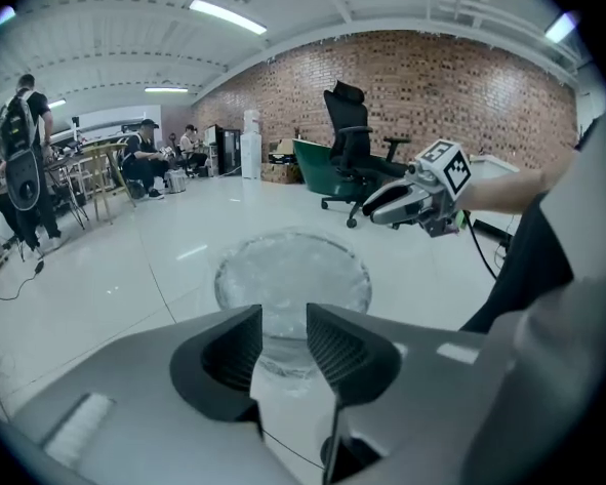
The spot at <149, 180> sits 133.4 cm from the camera.
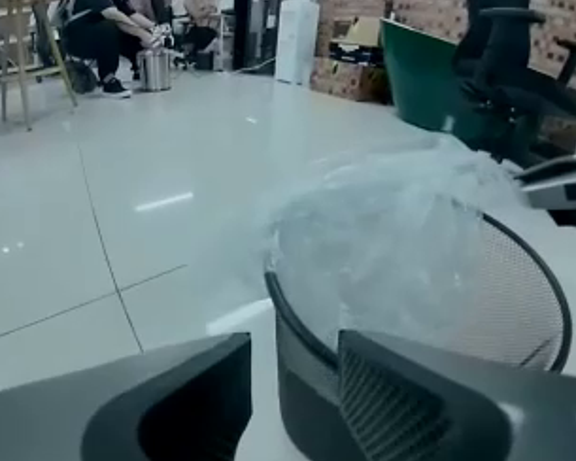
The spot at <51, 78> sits 271.7 cm from the camera.
